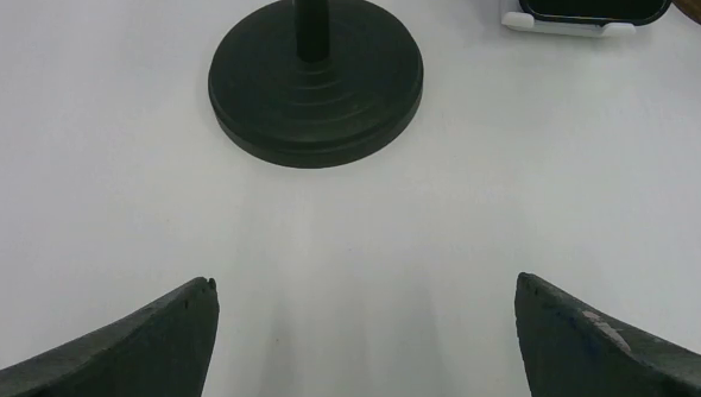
[request] How far apart are point (516, 81) and point (238, 271) in real space, point to point? Answer in cm. Roughly is fine. Answer in a sentence.
[reply] I get 17 centimeters.
[request] Please compute the straight-line distance between point (321, 262) and point (164, 365). Answer in cm. Roughly is fine. Answer in a sentence.
[reply] It comes to 12 centimeters.
[request] Could you check which is nearer to the camera, point (164, 365) or point (624, 163)? Tell me briefly.
[reply] Point (164, 365), by the look of it.
[request] Estimate the distance between the camera and point (321, 262). Answer in cm. Roughly is fine. Tell me briefly.
[reply] Roughly 22 centimeters.
[request] Looking at this photo, is point (516, 81) farther from the camera than point (238, 271)? Return a boolean.
[reply] True
